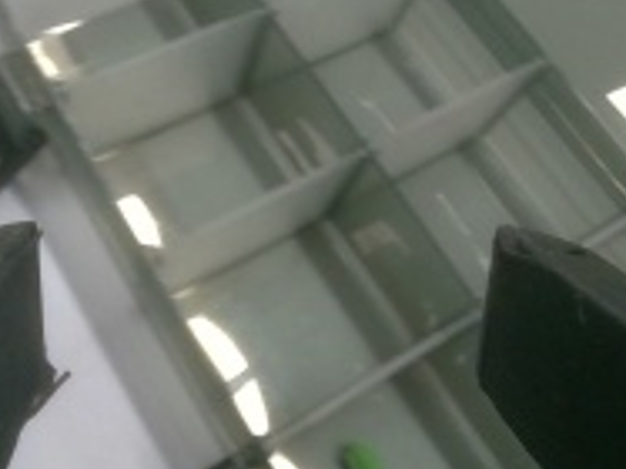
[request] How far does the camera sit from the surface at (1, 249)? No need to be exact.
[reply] The depth at the surface at (1, 249) is 86mm.
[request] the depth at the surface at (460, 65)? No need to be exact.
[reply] From where the picture was taken, the surface at (460, 65) is about 256mm away.
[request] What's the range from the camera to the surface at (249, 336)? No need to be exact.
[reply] The range from the camera to the surface at (249, 336) is 200mm.
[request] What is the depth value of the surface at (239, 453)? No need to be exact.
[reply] Looking through the camera, the surface at (239, 453) is about 154mm away.
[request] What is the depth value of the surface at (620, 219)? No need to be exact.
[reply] From the lens, the surface at (620, 219) is about 200mm away.
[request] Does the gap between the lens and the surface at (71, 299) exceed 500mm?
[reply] no
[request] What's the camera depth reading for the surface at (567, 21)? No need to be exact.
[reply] The depth of the surface at (567, 21) is 276mm.
